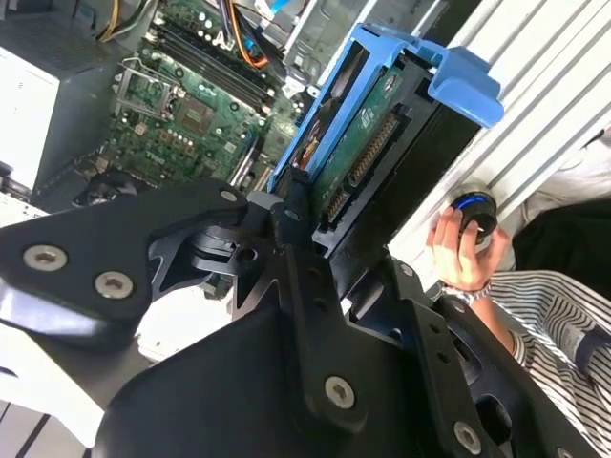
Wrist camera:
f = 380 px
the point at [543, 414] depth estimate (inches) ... 3
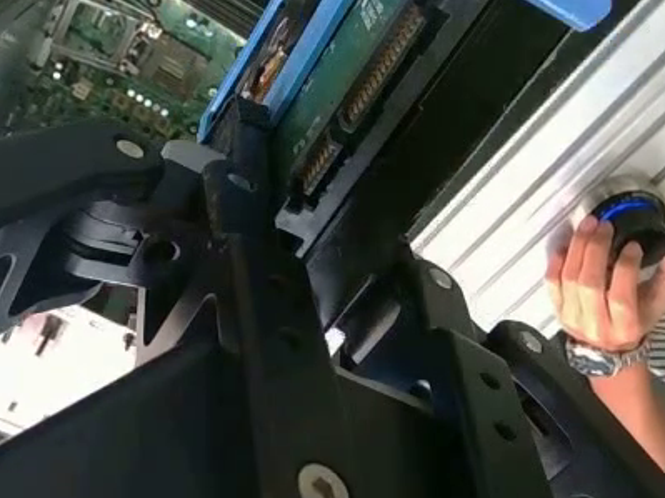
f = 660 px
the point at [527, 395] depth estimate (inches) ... 5
